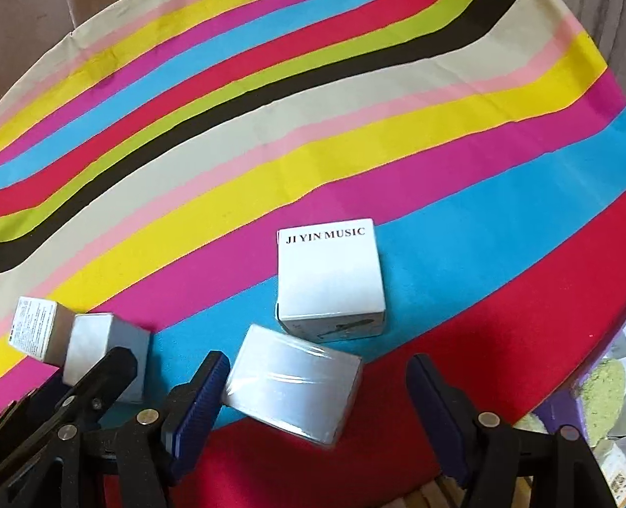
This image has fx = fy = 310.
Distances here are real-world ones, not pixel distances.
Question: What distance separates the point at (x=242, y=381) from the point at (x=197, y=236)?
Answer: I'd say 11.6 centimeters.

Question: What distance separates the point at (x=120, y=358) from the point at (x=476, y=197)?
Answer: I'd say 21.7 centimeters.

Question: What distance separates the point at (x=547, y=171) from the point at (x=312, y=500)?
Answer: I'd say 25.5 centimeters.

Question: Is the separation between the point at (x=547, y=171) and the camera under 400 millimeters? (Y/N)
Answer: Y

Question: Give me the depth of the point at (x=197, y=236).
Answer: That's 18.7 centimeters.

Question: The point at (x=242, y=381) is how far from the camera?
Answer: Maybe 10.0 centimeters.

